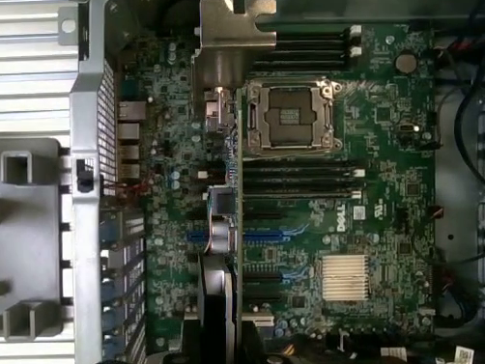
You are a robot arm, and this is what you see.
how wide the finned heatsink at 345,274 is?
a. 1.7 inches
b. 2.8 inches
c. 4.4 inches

a

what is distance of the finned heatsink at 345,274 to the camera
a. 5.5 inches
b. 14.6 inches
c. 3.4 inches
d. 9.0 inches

b

